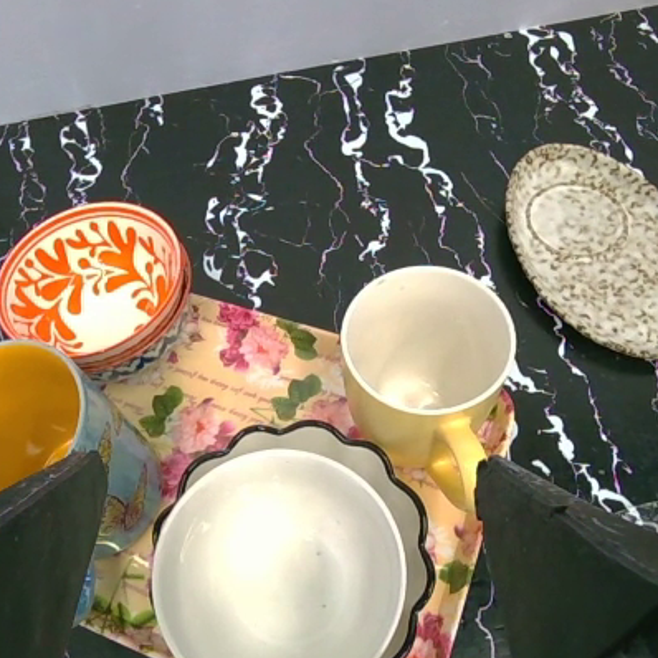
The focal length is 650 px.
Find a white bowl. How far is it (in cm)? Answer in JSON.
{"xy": [280, 562], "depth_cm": 34.2}
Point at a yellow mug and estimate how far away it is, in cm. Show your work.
Location: (427, 333)
Edge pixels: (395, 463), (448, 270)
Span in pixels = √((448 - 395)² + (463 - 270)²) = 200 px
True span ≈ 10.0 cm
Depth = focal length · true span / span in pixels = 650 · 10.0 / 200 = 32.5 cm
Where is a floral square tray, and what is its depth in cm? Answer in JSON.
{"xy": [243, 366], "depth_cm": 42.1}
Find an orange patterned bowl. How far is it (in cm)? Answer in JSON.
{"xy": [91, 283], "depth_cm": 42.7}
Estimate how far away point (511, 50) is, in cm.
52.9
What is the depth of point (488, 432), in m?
0.38
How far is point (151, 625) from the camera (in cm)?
35.6
